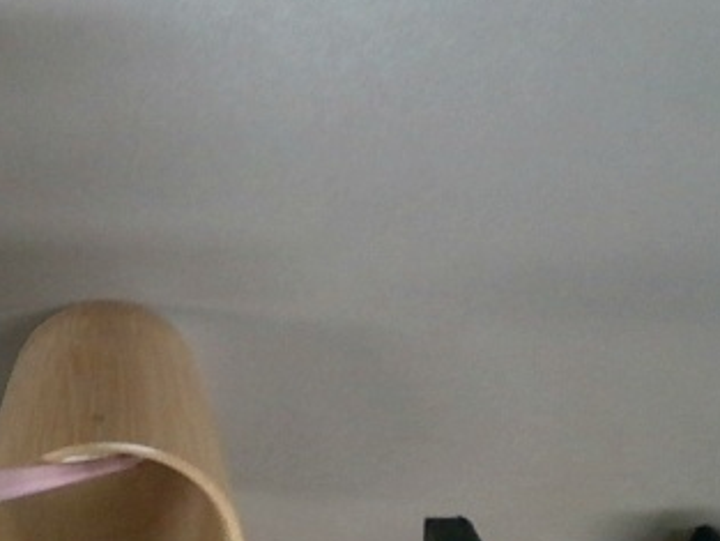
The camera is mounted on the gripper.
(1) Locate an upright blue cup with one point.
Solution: No upright blue cup in view, so I can't say.
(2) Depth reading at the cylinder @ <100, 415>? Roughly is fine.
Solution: About 0.26 metres from the camera.
